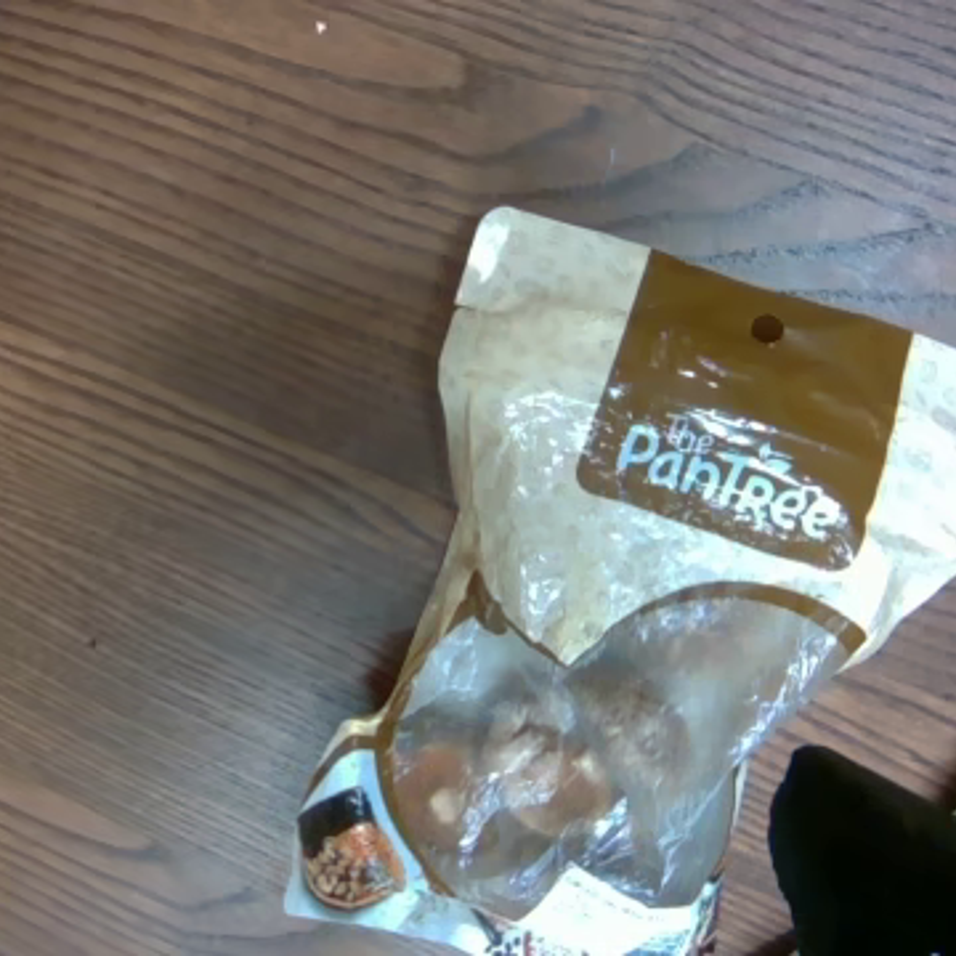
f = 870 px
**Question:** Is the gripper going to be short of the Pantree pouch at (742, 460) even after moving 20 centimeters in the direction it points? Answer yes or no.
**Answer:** No.

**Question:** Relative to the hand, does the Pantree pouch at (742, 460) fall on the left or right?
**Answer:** Right.

